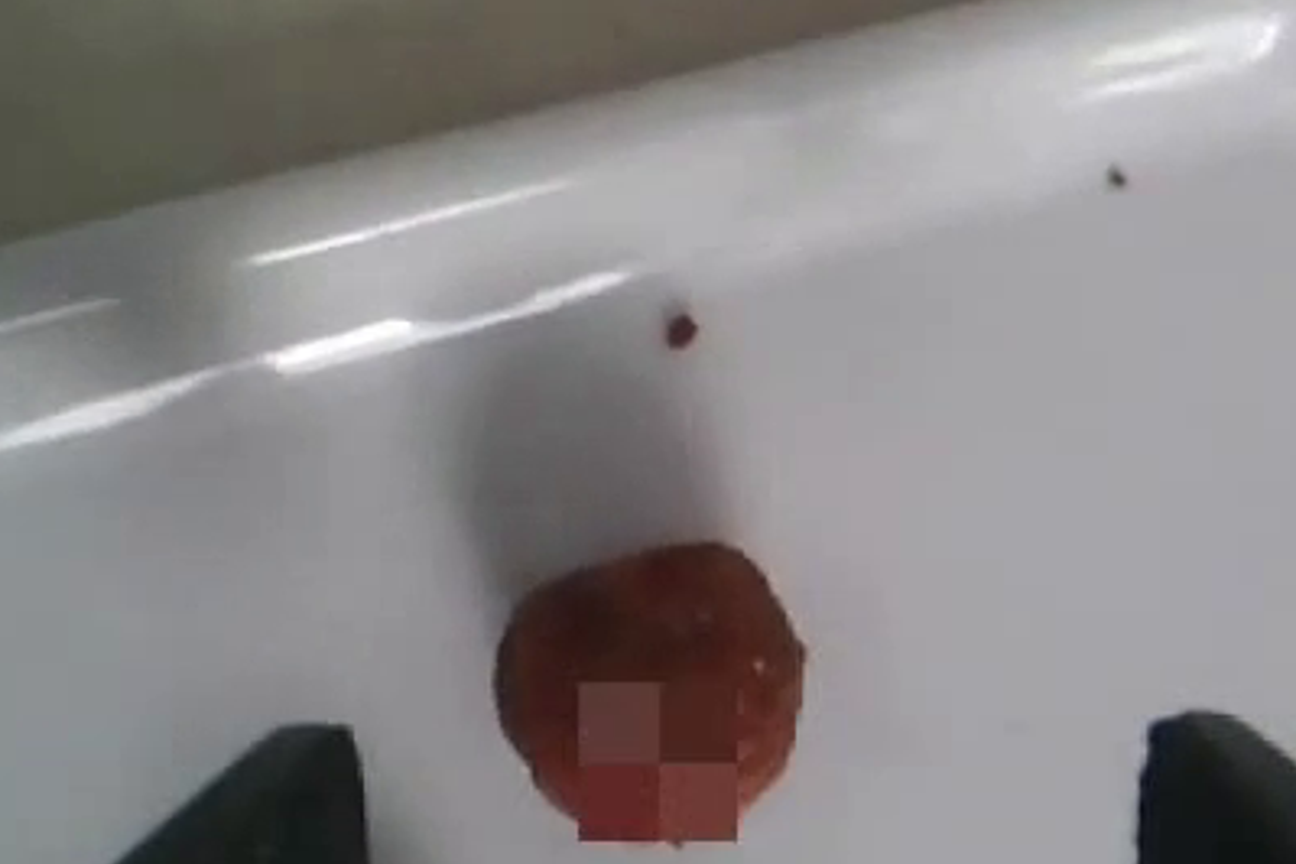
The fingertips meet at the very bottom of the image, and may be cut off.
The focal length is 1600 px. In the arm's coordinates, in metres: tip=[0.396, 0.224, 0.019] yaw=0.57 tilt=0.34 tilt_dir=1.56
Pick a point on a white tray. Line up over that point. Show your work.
White tray: at (1258, 430)
Spot straight below the gripper: (718, 776)
Gap right in the picture ≈ 0.061 m
Gap up in the picture ≈ 0.027 m
Picture right, in the arm's axes = (cos(yaw), sin(yaw)) = (cos(0.57), sin(0.57)) = (0.842, 0.540)
Picture up, in the arm's axes = (-sin(yaw), cos(yaw)) = (-0.540, 0.842)
Move = gap right × picture right + gap up × picture up = 0.061 × (0.842, 0.540) + 0.027 × (-0.540, 0.842) = (0.037, 0.056) m
Target = tip + move = (0.396, 0.224) + (0.037, 0.056) = (0.433, 0.280) m
Distance to move = √(0.037² + 0.056²) = 0.067 m
Lined up before the move (within 0.02 m)? 0.067 ≥ 0.02, so no
